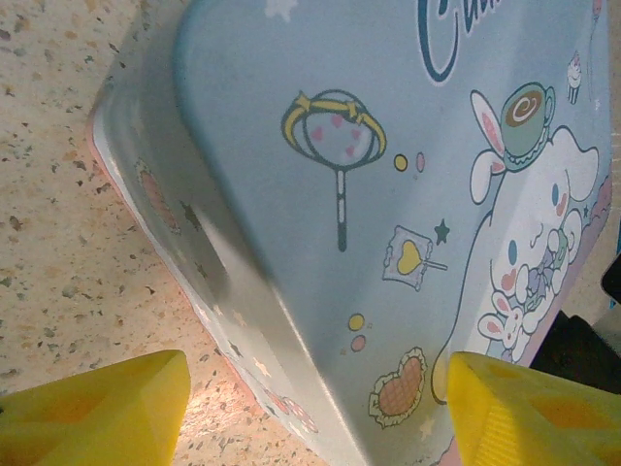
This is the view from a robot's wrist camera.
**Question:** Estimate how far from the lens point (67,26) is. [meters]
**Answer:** about 0.097 m

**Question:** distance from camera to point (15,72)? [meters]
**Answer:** about 0.092 m

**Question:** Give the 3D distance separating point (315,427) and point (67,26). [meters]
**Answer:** about 0.119 m

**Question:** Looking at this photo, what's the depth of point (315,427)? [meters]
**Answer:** about 0.089 m

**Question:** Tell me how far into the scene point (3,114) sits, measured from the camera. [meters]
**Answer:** about 0.091 m

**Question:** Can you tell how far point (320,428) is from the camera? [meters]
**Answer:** about 0.086 m

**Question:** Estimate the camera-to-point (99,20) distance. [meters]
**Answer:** about 0.102 m

